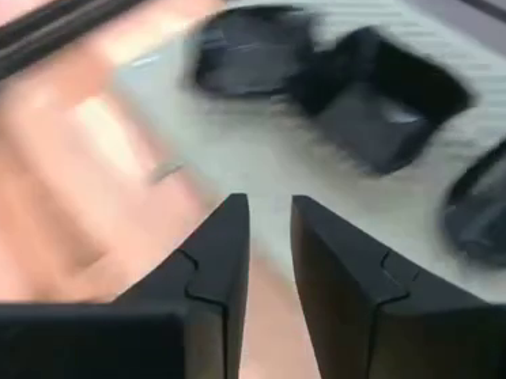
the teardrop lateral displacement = Right: 13cm.
